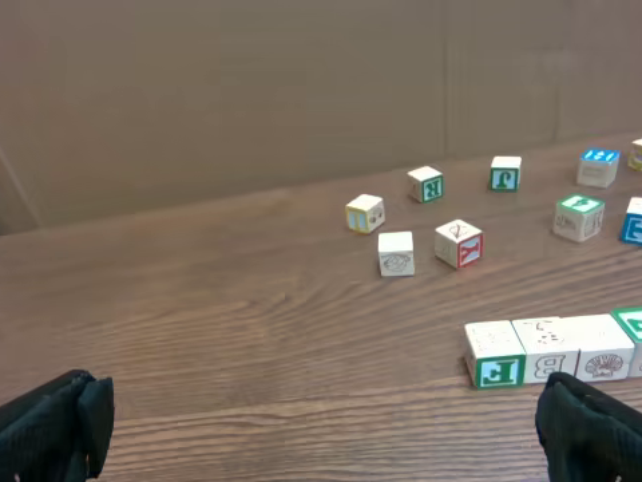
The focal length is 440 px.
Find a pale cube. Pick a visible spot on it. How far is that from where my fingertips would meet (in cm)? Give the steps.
Where the fingertips would meet: at (303, 395), depth ≈ 9.5 cm
Pale cube: at (393, 241), depth ≈ 39.3 cm
Forward = object depth − fingertip depth = 39.3 − 9.5 = 29.8 cm
Right of the fingertips ≈ 7.9 cm
Down from the fingertips ≈ -3.4 cm
Straight-line distance = √(forward² + right² + down²) = √(29.8² + 7.9² + (-3.4)²) = 31.0 cm
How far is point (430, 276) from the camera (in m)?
0.389
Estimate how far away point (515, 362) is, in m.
0.265
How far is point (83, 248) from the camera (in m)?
0.570
